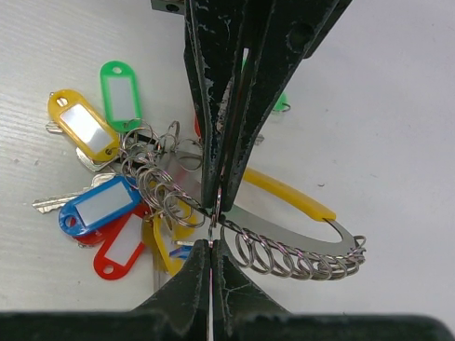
Give me the width of the yellow tag at column 74, row 115, please.
Something like 21mm.

the depth at the red tag at column 122, row 246?
I'd say 214mm.

teleop here, will the green tag at column 118, row 78 fit between the pads at 40mm open?
yes

Does the blue tag at column 108, row 201 surpass 10mm in width?
yes

From end to end, how long is the blue tag at column 108, row 201?
Around 44mm, longest side.

How far does the green tag at column 118, row 78 extend at its longest?
I'd say 47mm.

What length does the yellow tag at column 74, row 115 have?
About 50mm.

